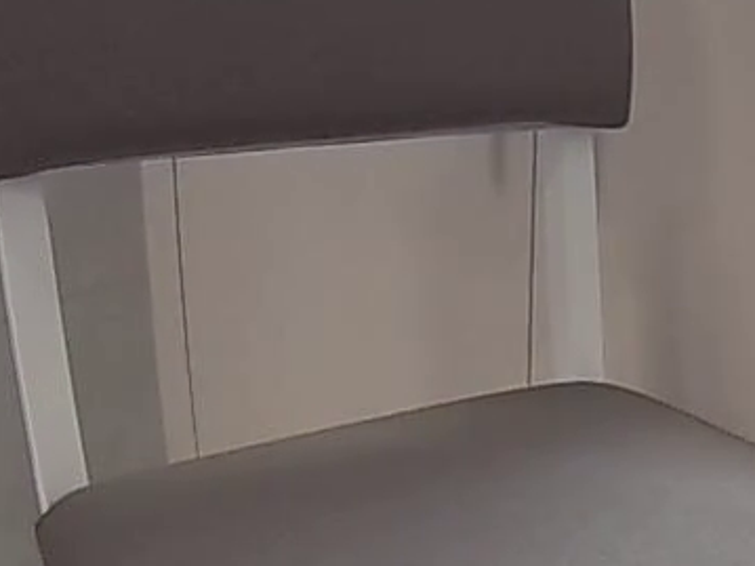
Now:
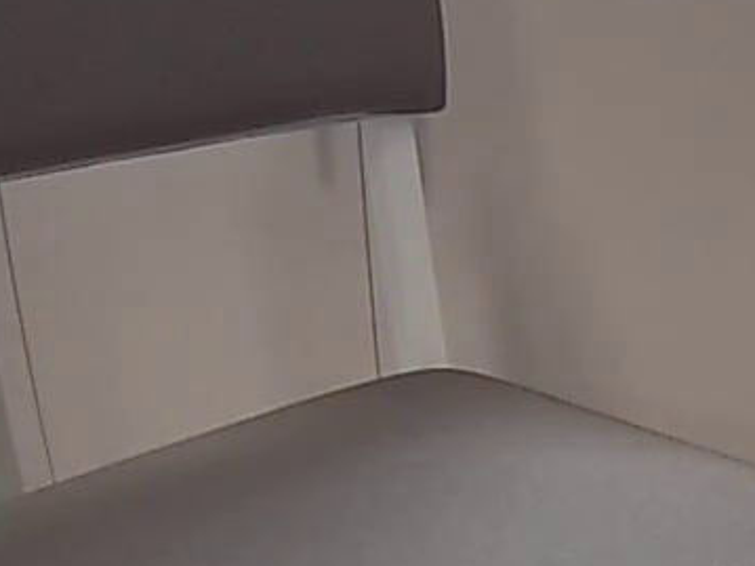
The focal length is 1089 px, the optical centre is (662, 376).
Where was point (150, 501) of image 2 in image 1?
[302, 484]
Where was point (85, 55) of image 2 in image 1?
[280, 42]
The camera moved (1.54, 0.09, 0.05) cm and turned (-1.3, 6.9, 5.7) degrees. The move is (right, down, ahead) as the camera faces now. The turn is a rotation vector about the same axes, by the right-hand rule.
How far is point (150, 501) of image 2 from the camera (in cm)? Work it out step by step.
Match in image 1: (302, 484)
Lens distortion: too large to triangulate
Depth by eye ≈ 50.5 cm
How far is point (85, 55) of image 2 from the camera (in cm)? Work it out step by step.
Match in image 1: (280, 42)
Lens distortion: too large to triangulate
Depth by eye ≈ 50.0 cm
